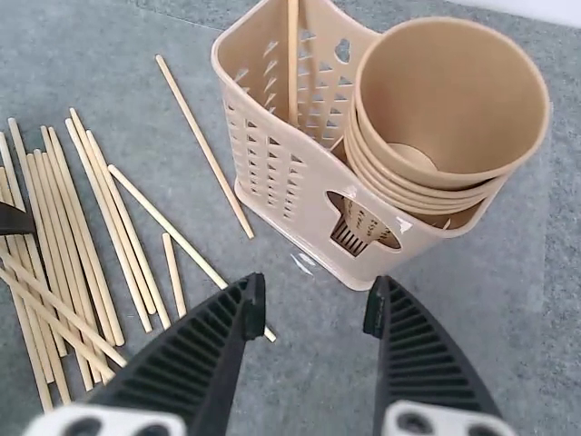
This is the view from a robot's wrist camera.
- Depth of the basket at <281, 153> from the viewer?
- Somewhere near 21.7 centimeters.
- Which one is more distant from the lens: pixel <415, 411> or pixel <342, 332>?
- Probably pixel <342, 332>.
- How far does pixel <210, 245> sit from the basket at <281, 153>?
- 14.1 centimeters
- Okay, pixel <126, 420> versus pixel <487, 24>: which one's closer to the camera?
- Pixel <126, 420> sits closer.
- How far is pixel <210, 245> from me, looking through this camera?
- Depth: 33.0 centimeters.
